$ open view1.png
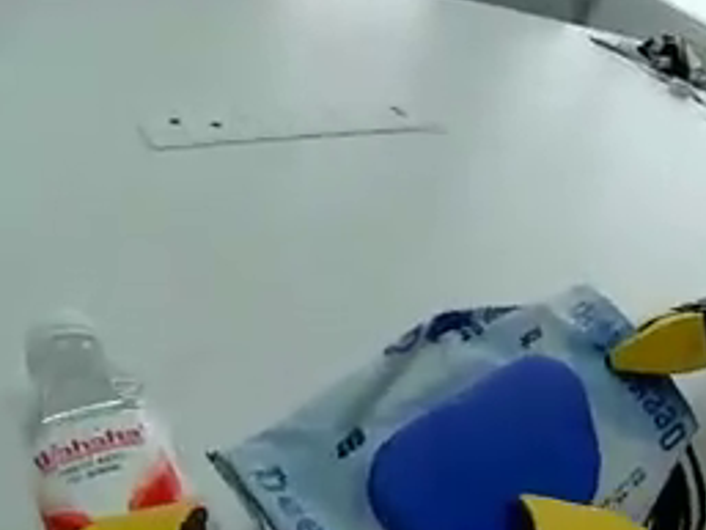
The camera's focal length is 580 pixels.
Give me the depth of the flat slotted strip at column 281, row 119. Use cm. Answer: 48.1 cm
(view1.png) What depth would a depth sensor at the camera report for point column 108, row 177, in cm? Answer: 35.8 cm
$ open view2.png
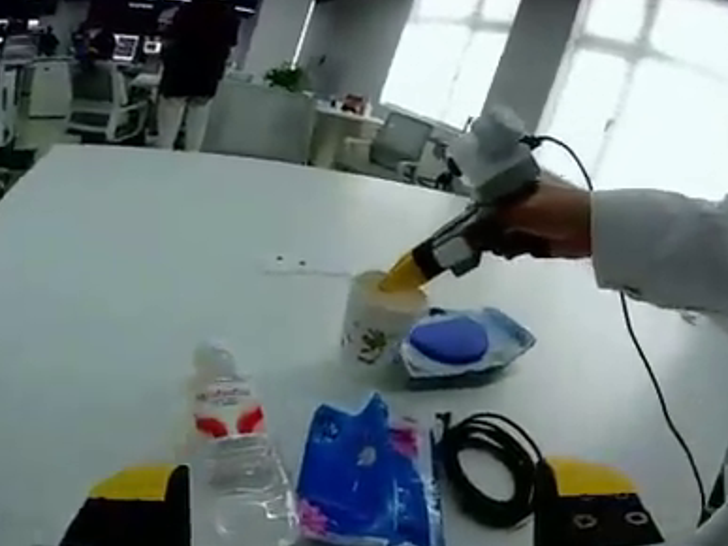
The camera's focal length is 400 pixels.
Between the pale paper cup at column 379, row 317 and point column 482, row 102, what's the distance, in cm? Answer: 350.8 cm
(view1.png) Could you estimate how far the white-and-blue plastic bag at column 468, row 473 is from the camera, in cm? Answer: 19.5 cm
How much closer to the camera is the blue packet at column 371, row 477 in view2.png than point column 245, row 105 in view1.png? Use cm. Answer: 22.5 cm
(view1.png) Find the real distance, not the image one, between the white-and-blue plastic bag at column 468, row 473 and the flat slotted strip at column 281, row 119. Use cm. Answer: 36.3 cm
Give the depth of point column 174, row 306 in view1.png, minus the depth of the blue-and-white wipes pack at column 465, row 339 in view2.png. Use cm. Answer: -19.0 cm
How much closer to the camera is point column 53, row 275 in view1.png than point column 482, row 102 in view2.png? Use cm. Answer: 299.6 cm
